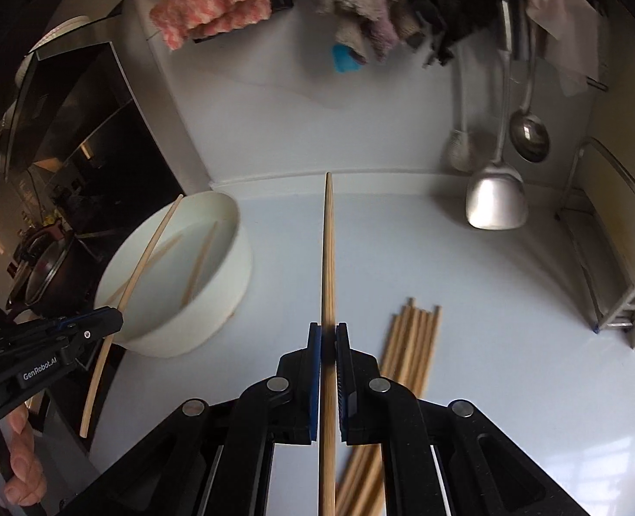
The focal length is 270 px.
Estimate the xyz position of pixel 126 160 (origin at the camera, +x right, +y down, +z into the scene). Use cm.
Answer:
(-39.2, -20.4, 41.4)

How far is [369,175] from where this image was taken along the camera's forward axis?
1.353 feet

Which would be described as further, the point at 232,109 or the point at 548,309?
the point at 232,109

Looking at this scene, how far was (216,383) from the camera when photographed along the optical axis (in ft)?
0.885

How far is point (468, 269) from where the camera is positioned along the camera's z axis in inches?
11.47

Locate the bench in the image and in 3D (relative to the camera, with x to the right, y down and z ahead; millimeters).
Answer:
(476, 288), at (186, 35, 271)

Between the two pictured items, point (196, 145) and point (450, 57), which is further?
point (196, 145)

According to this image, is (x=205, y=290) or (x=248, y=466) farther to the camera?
(x=205, y=290)

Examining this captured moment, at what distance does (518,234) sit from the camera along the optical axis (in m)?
0.305

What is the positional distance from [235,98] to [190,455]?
0.462 meters

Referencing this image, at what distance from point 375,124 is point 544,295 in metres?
0.330

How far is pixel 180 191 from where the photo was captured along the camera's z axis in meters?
0.450

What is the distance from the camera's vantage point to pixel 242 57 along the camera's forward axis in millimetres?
311

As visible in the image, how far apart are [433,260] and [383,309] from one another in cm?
9.5

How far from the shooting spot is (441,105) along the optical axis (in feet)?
0.972

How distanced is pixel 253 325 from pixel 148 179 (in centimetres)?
38.2

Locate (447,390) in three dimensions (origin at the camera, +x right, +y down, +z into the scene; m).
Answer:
(0.124, 0.125, 0.208)

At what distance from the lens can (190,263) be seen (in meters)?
0.386
